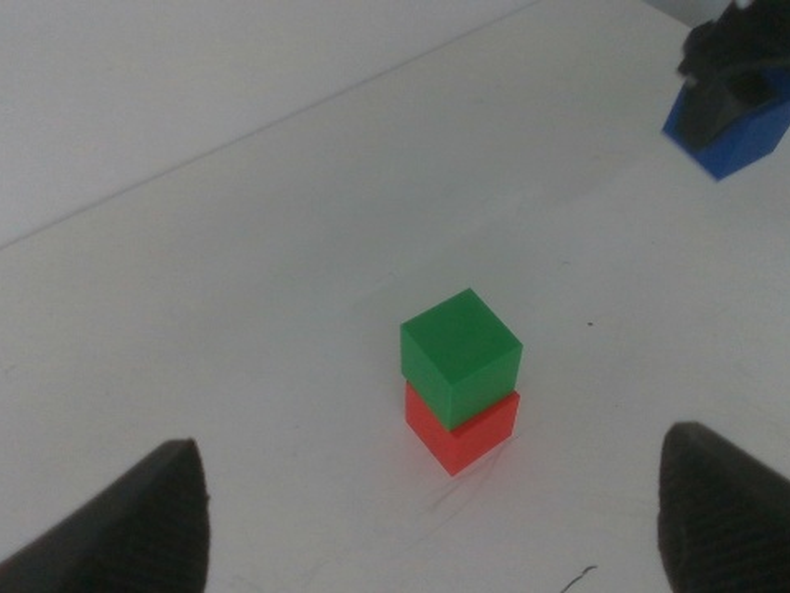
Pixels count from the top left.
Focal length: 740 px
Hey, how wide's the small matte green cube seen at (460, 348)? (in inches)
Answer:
2.6 inches
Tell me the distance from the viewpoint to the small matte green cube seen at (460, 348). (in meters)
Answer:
0.405 meters
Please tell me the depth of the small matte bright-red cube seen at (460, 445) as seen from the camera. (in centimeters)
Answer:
44.6 centimeters
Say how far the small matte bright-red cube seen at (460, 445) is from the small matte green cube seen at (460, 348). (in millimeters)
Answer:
74 millimeters
